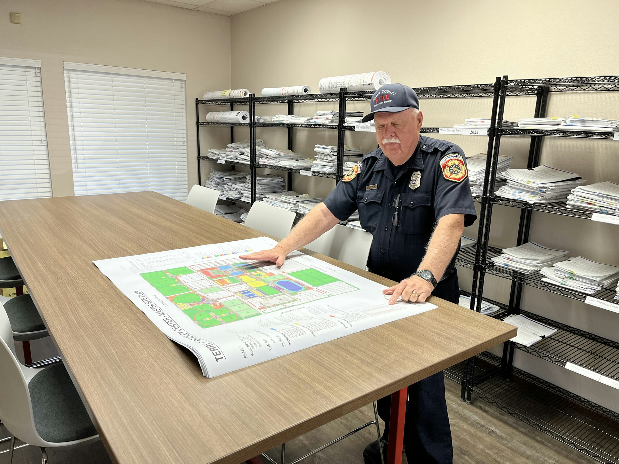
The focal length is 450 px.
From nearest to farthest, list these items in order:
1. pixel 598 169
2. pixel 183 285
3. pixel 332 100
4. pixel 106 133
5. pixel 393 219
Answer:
1. pixel 183 285
2. pixel 393 219
3. pixel 598 169
4. pixel 332 100
5. pixel 106 133

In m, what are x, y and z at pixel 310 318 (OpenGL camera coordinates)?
(0.00, -0.23, -1.20)

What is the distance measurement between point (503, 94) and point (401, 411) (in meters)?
1.70

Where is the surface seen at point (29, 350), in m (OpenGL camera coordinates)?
(-1.49, -0.63, -2.37)

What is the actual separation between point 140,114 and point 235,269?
377 centimetres

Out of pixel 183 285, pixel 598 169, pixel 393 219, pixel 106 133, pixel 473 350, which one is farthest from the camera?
pixel 106 133

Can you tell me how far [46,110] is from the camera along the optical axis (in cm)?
417

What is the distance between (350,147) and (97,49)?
2703mm

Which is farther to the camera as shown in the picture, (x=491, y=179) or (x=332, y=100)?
(x=332, y=100)

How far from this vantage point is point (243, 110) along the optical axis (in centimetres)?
478

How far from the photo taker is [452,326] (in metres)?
1.22

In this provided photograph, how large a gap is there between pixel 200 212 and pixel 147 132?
2.55 metres

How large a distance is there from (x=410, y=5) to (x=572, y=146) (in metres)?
1.50

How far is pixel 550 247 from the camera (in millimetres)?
2537

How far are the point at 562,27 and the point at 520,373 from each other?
1917 mm

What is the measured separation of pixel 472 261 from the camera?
253 cm

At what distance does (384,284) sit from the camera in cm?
152

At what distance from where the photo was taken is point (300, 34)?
415cm

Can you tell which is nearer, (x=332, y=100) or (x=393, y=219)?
(x=393, y=219)

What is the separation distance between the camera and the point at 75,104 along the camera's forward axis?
14.2 feet

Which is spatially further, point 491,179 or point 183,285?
point 491,179

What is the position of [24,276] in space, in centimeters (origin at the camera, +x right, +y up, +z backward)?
(-98, -15, -153)

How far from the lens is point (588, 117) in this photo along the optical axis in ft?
7.20
